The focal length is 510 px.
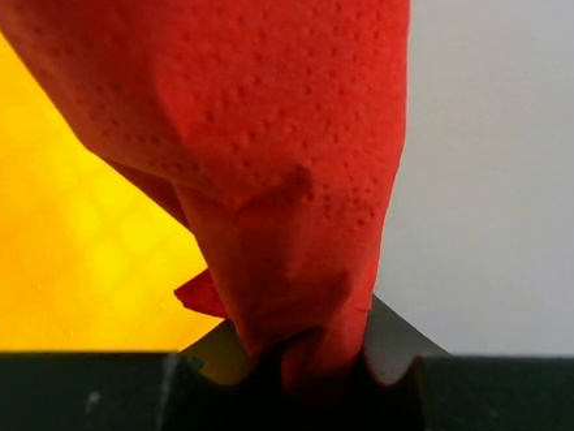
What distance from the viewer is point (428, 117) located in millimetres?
461

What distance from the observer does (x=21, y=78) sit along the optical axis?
0.808 ft

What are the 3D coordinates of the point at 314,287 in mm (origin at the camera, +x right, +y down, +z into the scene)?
(4, 11, 79)

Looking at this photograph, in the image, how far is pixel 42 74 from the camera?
0.217 feet

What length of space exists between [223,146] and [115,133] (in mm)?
14

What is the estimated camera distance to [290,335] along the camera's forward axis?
8.4 centimetres

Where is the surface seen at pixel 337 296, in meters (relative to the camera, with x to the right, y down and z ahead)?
(0.008, 0.013, 0.081)

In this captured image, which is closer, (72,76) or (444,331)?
(72,76)

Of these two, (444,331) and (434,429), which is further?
(444,331)

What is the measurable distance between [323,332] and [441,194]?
1.349 feet

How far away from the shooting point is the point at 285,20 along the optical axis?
62 mm

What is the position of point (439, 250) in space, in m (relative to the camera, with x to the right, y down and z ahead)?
(0.145, 0.033, 0.479)

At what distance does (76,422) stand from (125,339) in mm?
256

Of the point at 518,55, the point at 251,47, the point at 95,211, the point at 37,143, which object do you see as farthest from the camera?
the point at 518,55

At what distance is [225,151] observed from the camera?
0.066m

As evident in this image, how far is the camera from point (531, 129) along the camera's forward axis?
0.417 meters

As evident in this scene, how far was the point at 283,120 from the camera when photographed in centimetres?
6.7

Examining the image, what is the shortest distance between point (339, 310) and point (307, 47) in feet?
0.133

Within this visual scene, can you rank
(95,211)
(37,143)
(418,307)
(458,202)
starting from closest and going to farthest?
1. (37,143)
2. (95,211)
3. (458,202)
4. (418,307)

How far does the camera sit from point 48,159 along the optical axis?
0.829 feet

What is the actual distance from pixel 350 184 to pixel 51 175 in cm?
21.6

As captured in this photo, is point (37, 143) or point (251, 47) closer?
point (251, 47)

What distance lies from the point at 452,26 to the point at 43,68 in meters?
0.437
